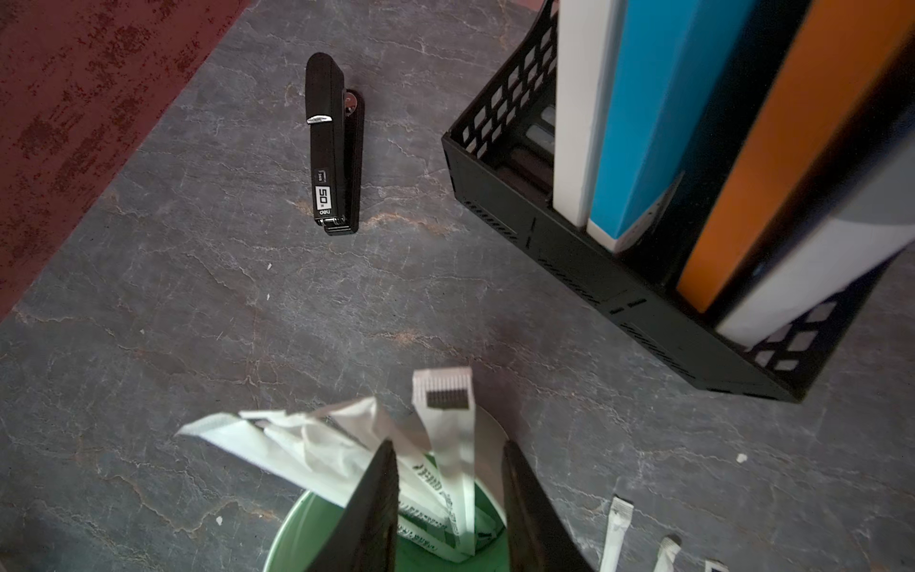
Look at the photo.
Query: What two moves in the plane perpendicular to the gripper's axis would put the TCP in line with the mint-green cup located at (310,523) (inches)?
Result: Left: 2.4 in, down: 2.5 in.
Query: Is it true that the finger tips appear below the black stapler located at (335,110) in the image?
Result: Yes.
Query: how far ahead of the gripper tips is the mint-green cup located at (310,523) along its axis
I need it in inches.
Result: 0.7 in.
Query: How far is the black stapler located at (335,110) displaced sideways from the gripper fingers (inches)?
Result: Left: 4.3 in.
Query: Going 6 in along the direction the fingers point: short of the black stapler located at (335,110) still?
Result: Yes.
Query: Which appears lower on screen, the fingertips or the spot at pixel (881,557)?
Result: The spot at pixel (881,557).
